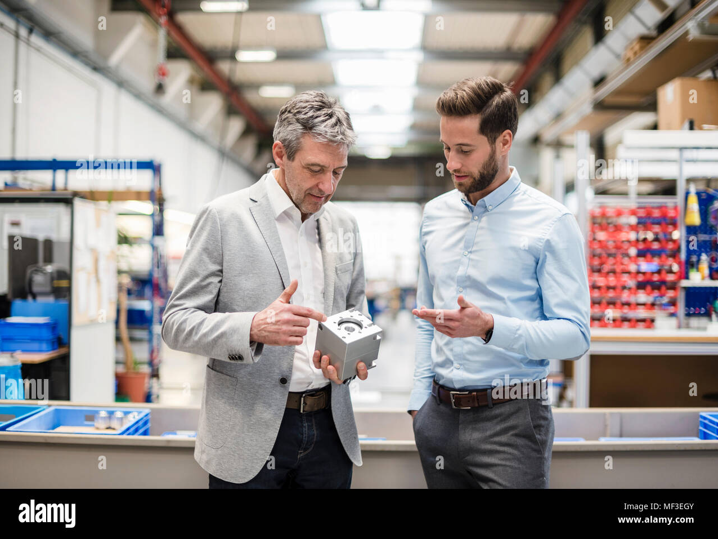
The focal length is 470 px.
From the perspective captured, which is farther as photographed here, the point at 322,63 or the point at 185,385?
the point at 322,63

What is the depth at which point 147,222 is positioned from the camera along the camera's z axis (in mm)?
8624

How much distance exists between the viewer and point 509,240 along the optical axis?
1379 mm

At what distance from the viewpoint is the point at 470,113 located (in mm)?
1357

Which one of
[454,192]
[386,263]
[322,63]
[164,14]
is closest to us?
[454,192]

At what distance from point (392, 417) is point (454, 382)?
112 cm

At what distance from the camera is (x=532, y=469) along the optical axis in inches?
50.8

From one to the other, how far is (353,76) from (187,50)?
9.18 ft

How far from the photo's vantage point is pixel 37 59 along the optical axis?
16.2ft

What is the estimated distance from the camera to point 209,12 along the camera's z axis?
6121mm

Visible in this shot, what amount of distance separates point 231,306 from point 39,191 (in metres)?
3.46

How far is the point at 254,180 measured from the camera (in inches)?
536

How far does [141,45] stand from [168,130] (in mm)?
1908

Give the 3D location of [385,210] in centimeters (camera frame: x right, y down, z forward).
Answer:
(83, -187, 1473)

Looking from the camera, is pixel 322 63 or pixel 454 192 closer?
pixel 454 192

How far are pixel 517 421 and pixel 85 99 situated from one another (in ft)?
21.3

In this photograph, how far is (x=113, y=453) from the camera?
1.86 metres

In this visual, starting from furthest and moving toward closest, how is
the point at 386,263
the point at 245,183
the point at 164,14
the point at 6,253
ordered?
the point at 386,263, the point at 245,183, the point at 164,14, the point at 6,253

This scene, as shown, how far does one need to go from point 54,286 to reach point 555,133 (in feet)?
20.1

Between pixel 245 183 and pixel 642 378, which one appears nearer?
pixel 642 378

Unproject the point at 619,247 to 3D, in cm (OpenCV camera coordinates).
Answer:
(230, -19, 412)

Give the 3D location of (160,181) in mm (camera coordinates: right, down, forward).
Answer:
(-2095, -924, 4890)

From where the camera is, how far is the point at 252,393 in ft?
4.39
